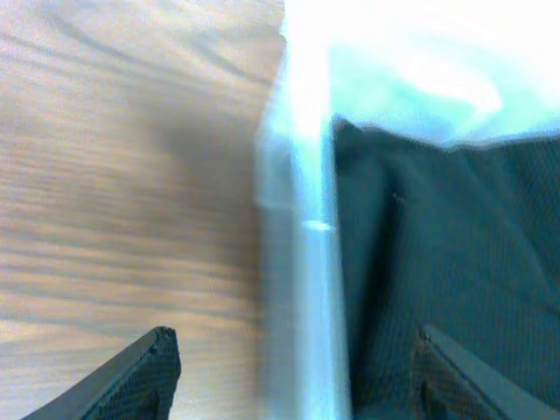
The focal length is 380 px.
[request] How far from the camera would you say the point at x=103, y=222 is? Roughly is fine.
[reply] 10 inches
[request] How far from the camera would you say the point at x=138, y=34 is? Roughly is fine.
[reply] 12 inches
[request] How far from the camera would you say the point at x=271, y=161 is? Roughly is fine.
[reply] 12 inches
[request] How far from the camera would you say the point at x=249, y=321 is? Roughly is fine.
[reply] 10 inches
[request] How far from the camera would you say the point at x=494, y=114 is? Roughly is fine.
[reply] 13 inches
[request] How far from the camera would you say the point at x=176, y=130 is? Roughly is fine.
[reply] 11 inches
